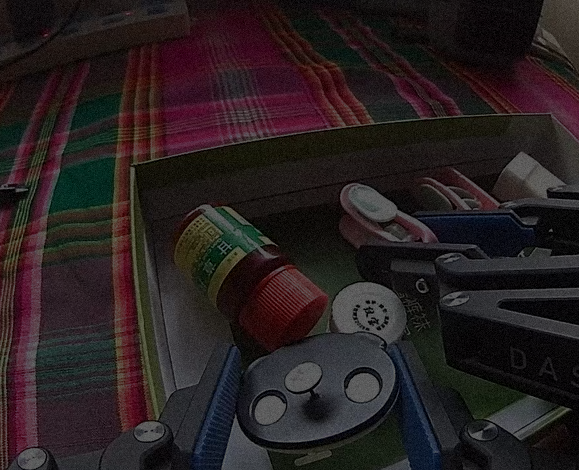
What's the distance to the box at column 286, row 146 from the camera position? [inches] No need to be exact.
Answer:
By my estimate, the box at column 286, row 146 is 7 inches from the camera.
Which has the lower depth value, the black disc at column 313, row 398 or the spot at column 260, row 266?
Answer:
Comparing the black disc at column 313, row 398 and the spot at column 260, row 266, the smaller distance from the camera belongs to the black disc at column 313, row 398.
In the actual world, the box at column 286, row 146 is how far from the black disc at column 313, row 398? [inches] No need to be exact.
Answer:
As the crow flies, the box at column 286, row 146 to the black disc at column 313, row 398 is 4 inches.
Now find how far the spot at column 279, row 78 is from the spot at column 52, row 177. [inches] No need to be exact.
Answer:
Measured in 3D, the distance from the spot at column 52, row 177 to the spot at column 279, row 78 is 7 inches.
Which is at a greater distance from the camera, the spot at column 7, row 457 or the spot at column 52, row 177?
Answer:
Given the spot at column 7, row 457 and the spot at column 52, row 177, the farther one from the lens is the spot at column 52, row 177.
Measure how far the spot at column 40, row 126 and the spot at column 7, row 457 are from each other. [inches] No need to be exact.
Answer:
The straight-line distance between the spot at column 40, row 126 and the spot at column 7, row 457 is 9 inches.
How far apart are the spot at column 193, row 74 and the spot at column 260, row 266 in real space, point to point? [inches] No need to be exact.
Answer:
The spot at column 260, row 266 lies at a distance from the spot at column 193, row 74 of about 8 inches.
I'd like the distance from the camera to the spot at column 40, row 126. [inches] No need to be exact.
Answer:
In camera coordinates, the spot at column 40, row 126 has a depth of 10 inches.
